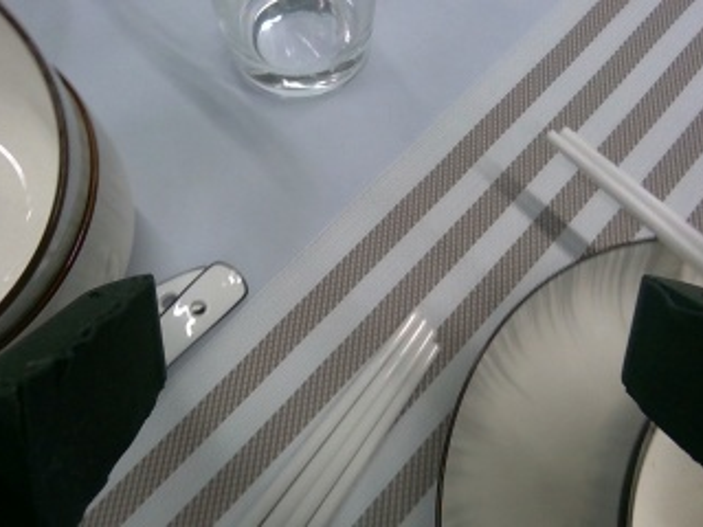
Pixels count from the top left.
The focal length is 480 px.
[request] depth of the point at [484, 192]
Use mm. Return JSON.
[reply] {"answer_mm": 198}
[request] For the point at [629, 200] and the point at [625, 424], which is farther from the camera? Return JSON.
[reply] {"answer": "point at [629, 200]"}
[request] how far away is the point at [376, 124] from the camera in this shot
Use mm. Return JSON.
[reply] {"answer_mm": 209}
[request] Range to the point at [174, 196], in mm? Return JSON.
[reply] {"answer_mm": 199}
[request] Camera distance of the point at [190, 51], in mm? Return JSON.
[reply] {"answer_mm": 224}
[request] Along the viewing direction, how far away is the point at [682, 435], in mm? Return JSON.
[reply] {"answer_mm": 75}
